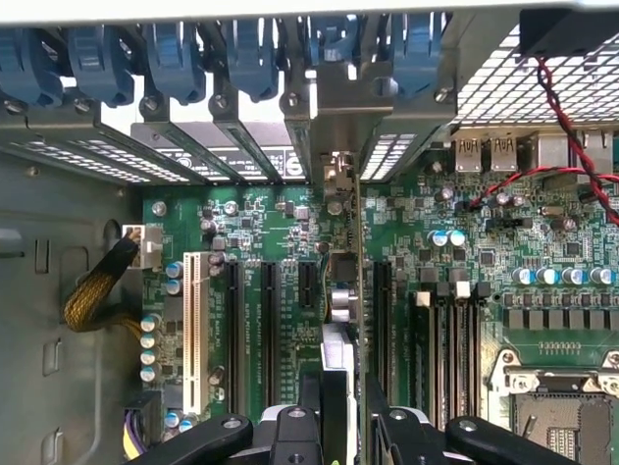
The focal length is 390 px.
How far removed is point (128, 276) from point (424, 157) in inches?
6.81

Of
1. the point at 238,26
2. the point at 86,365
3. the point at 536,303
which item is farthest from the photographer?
the point at 536,303

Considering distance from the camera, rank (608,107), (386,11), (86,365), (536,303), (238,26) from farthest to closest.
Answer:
1. (536,303)
2. (86,365)
3. (608,107)
4. (238,26)
5. (386,11)

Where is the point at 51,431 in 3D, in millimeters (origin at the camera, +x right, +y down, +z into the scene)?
(-108, 83, 158)

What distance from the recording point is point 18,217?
142 millimetres

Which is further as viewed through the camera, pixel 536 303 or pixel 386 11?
pixel 536 303

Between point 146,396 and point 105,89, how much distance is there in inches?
6.74

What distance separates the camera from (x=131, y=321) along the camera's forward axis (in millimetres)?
212

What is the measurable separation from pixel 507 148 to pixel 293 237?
12.1 centimetres

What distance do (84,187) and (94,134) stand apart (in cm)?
7.4

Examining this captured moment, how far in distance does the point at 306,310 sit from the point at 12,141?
150mm

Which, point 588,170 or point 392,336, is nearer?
point 588,170

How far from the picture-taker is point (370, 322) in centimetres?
21.1

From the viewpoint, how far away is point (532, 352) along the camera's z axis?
0.21 metres

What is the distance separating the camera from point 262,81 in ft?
0.32

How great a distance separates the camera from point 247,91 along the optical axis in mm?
101

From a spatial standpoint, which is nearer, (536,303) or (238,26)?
(238,26)

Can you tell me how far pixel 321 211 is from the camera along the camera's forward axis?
217 millimetres

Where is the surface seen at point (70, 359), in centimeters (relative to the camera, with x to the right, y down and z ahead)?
(-10.7, 5.7, 17.0)

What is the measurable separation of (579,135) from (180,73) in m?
0.18

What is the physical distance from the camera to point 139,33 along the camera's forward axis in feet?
0.32

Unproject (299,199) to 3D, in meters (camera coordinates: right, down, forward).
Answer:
(-0.005, -0.018, 0.218)

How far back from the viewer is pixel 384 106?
104 millimetres
